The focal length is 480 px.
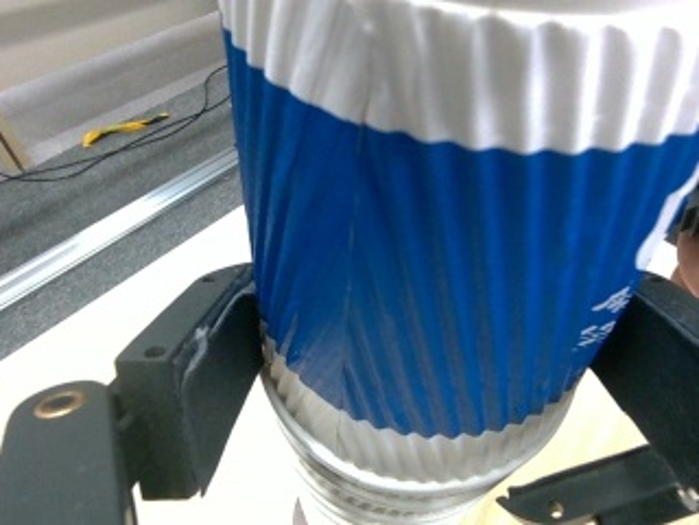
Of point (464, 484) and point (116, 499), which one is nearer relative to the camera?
point (116, 499)

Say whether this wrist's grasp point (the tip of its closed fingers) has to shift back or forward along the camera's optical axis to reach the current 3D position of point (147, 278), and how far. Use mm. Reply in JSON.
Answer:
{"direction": "forward", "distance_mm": 362}

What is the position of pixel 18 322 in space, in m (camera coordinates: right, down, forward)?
(-0.770, 0.140, 1.151)

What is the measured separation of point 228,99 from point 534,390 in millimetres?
1850

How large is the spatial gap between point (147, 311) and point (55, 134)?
1.405 metres

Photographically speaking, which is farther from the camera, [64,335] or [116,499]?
[64,335]

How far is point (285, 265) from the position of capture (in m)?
0.065

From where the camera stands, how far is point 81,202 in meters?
1.387

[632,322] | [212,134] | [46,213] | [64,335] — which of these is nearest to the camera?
[632,322]

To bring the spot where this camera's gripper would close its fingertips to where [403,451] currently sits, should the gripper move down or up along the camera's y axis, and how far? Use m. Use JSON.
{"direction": "down", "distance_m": 0.024}

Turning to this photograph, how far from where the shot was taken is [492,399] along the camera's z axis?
6.9 cm

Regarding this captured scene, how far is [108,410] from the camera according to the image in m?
0.064

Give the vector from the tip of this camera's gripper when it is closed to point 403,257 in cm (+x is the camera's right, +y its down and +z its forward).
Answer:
(-1.1, -0.8, -5.9)

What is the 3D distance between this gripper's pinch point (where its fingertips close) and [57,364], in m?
0.409

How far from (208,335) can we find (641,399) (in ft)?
0.232

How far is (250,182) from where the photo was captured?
64 mm

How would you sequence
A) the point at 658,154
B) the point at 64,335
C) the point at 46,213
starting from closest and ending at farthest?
1. the point at 658,154
2. the point at 64,335
3. the point at 46,213

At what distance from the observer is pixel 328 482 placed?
0.092 m

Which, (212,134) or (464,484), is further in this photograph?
(212,134)

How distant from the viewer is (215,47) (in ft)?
6.157

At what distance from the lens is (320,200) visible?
5.4cm

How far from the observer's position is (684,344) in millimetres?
63

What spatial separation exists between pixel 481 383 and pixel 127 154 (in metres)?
1.664

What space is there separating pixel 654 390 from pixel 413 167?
0.184 feet

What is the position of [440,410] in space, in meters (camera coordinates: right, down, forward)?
(0.014, 0.022, 0.071)

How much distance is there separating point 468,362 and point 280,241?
0.030 m

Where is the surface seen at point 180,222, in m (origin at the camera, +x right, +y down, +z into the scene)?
(-0.476, -0.114, 1.374)
